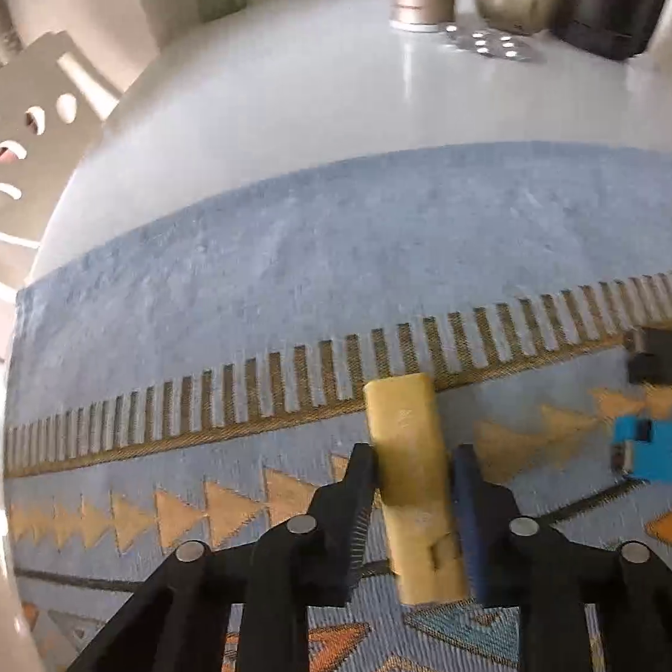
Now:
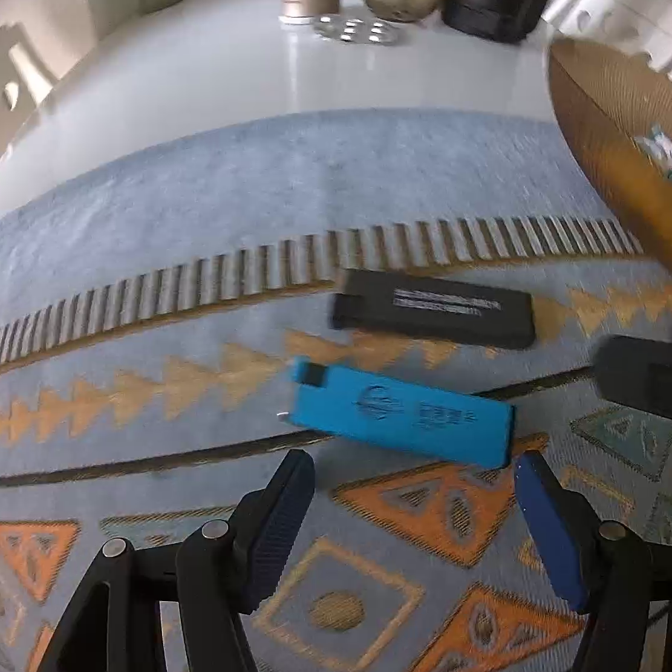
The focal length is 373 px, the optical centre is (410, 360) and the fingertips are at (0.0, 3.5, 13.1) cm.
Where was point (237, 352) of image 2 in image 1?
[554, 413]
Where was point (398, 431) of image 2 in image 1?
out of view
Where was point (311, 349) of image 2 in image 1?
[617, 405]
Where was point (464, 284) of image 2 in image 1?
out of view
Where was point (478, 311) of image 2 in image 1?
out of view
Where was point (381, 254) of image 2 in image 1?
[643, 307]
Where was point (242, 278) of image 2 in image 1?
[535, 332]
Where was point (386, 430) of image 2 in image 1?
out of view
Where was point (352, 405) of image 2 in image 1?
[668, 453]
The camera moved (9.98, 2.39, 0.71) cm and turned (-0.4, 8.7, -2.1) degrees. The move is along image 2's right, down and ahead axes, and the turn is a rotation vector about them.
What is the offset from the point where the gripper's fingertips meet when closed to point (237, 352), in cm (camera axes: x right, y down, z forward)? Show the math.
Match in image 1: (554, 413)
Lens distortion: too large to triangulate
Depth ≈ 13.3 cm
Right of the camera ≈ -6.7 cm
Down from the camera ≈ -0.3 cm
Offset = (right, down, depth) − fingertips = (-6.7, -0.3, 13.3) − (0.0, 3.5, 13.1) = (-6.7, -3.8, 0.2) cm
Between the fingers? no
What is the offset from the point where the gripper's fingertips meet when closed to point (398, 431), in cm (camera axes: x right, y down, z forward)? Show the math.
Match in image 1: out of view, so can't triangulate
Depth ≈ 12.2 cm
Right of the camera = (x − centre x) × depth / focal length = (398 − 410) × 12.2 / 373 = -0.4 cm
Down from the camera = (y − centre y) × depth / focal length = (431 − 360) × 12.2 / 373 = 2.3 cm
Offset = (right, down, depth) − fingertips = (-0.4, 2.3, 12.2) − (0.0, 3.5, 13.1) = (-0.4, -1.2, -0.9) cm
Between the fingers? maybe
